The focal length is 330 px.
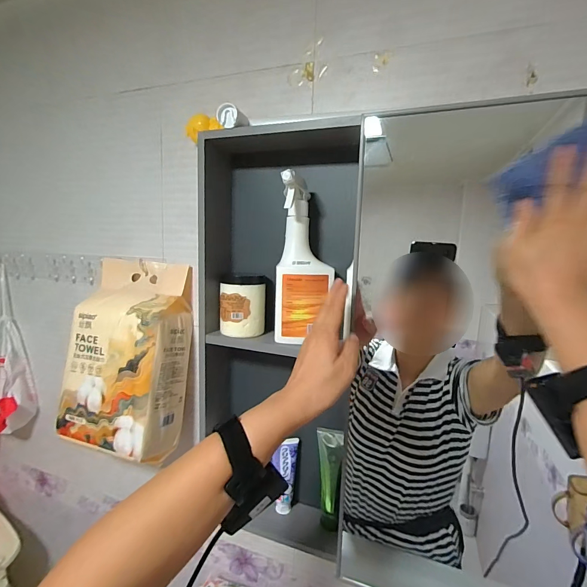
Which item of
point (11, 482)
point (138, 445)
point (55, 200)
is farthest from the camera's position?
point (55, 200)

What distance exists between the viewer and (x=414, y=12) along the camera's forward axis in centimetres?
46.9

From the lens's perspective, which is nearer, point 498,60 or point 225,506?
point 225,506

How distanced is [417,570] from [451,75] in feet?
3.365

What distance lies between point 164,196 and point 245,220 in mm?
183

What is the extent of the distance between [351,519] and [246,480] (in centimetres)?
76.3

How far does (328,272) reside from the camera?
0.499m

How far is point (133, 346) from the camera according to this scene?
0.573 metres

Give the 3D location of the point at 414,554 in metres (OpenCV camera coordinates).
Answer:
(0.294, 0.633, 0.810)

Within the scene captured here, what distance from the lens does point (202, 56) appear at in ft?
1.896

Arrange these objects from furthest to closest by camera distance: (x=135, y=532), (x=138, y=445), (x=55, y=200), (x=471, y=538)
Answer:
(x=471, y=538)
(x=55, y=200)
(x=138, y=445)
(x=135, y=532)

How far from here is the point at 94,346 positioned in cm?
59.7

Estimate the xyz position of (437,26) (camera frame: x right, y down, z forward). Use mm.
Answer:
(200, -371, 463)

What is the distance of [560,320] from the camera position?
0.938ft

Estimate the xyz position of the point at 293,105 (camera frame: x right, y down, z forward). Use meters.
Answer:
(0.000, -0.300, 0.532)

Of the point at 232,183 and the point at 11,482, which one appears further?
the point at 11,482

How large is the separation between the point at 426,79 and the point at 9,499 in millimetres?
1317

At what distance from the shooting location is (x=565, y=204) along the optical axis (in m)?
0.326

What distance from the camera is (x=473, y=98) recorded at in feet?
1.492

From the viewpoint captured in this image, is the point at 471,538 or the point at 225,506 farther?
the point at 471,538

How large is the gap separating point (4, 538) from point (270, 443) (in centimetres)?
100.8

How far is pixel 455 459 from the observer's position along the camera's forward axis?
78.5 cm

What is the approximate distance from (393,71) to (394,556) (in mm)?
1036
